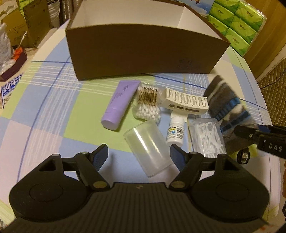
Now find how far the brown box at (143, 53) is from the point at (211, 149). Answer in metres. Leave out the unit.
=> 0.209
How much farther than the point at (177, 218) is the point at (69, 150) from the camera, in metres? Leave out the unit.
=> 0.148
Quick one: depth of the table at (44, 100), in metres? Leave out the unit.
=> 0.219
In terms of distance to the camera, which is greater: the point at (211, 149) or the brown box at (143, 53)?
=> brown box at (143, 53)
Depth to the point at (162, 148), please. Answer in metres. Leave out the unit.
=> 0.192
